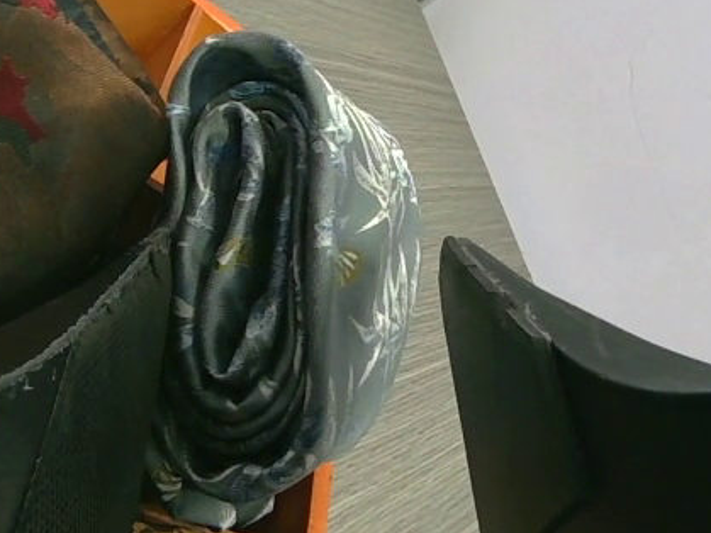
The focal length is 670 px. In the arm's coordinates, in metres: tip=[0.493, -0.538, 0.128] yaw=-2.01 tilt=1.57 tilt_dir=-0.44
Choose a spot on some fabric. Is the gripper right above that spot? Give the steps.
Fabric: pixel (291, 199)
Going straight down, the gripper lands at: (314, 254)
Offset right in the picture ≈ -0.012 m
Offset up in the picture ≈ 0.007 m
Picture right, in the arm's axes = (cos(yaw), sin(yaw)) = (cos(-2.01), sin(-2.01)) = (-0.425, -0.905)
Picture up, in the arm's axes = (-sin(yaw), cos(yaw)) = (0.905, -0.425)
Move = offset right * picture right + offset up * picture up = -0.012 * (-0.425, -0.905) + 0.007 * (0.905, -0.425) = (0.011, 0.008) m
Target = tip + move = (0.493, -0.538) + (0.011, 0.008) = (0.504, -0.530) m
Length of the move = sqrt(0.011^2 + 0.008^2) = 0.014 m
Lined up (within 0.02 m)? 0.014 < 0.02, so yes
